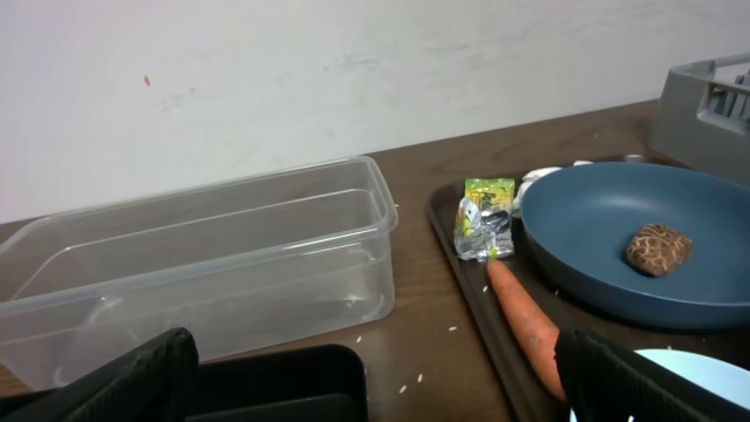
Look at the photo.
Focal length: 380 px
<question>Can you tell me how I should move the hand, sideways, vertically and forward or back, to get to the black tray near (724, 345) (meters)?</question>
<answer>right 0.237 m, down 0.123 m and forward 0.121 m</answer>
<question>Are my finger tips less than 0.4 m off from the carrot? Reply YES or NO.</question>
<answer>YES</answer>
